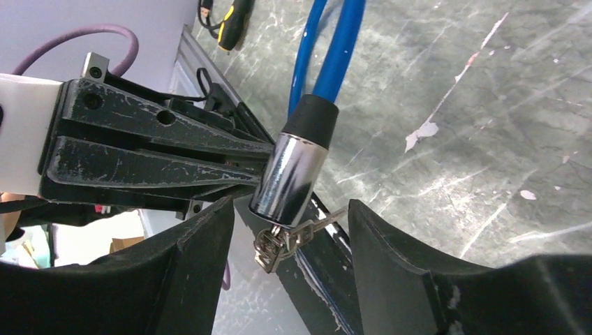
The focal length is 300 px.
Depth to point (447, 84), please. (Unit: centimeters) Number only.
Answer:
22.6
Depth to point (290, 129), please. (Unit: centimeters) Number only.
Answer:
13.9
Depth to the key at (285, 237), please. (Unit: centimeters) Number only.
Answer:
14.1
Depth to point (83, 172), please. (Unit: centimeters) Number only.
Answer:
14.2
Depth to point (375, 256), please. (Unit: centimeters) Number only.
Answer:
8.8
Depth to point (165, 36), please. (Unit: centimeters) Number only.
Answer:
59.7
